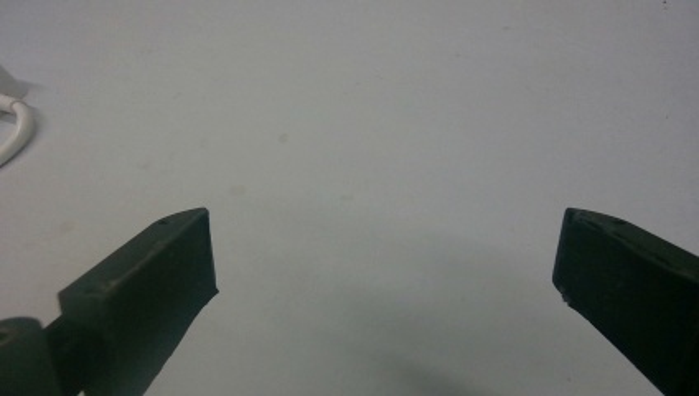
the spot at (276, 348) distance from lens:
5.4 inches.
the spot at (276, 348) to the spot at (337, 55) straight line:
8.0 inches.
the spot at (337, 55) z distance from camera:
10.2 inches.
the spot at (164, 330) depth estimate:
2.8 inches.
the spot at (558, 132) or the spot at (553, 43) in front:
The spot at (558, 132).
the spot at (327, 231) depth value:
6.5 inches.
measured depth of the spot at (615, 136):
7.7 inches.
